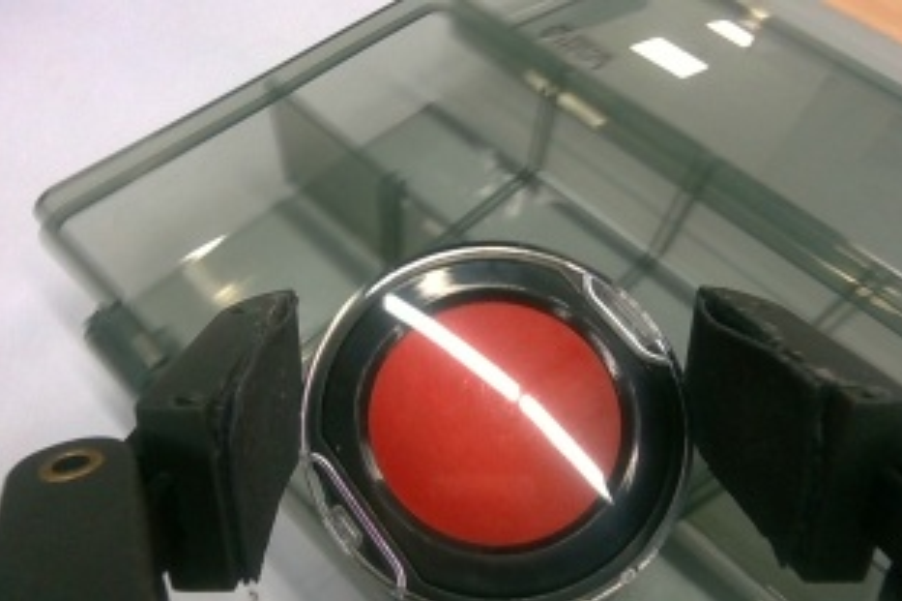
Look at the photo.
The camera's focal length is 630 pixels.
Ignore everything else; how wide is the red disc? approximately 35mm
